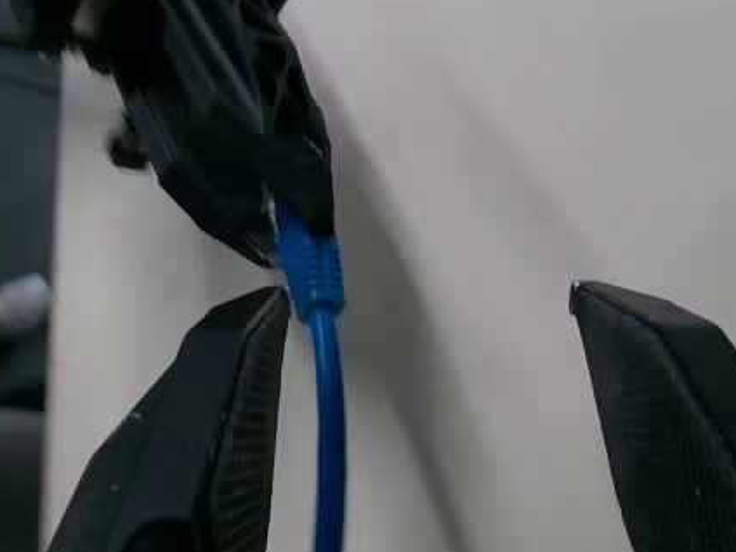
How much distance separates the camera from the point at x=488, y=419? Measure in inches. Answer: 7 inches
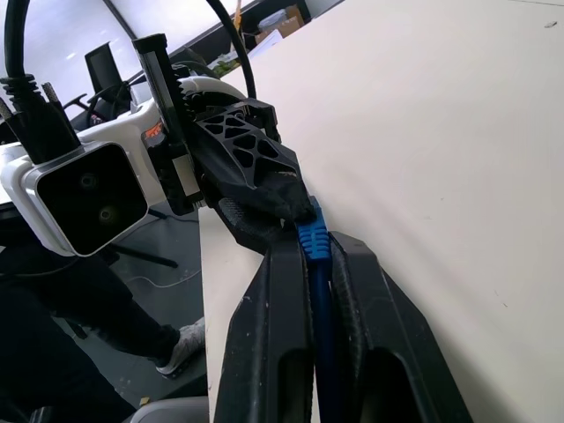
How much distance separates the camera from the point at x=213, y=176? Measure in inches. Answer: 5 inches
